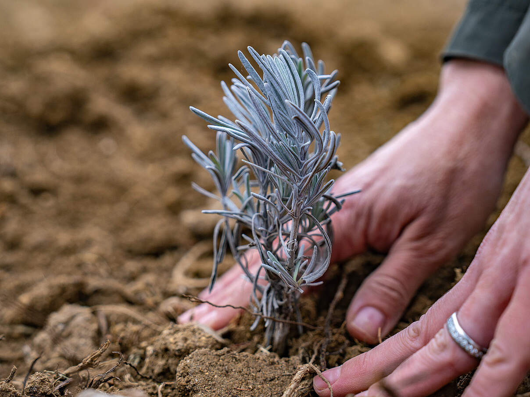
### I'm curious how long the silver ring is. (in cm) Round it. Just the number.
2

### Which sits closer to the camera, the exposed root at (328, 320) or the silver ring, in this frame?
silver ring

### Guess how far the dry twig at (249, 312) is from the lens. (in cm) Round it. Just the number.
25

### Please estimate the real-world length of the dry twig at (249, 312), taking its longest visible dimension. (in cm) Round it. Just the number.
6

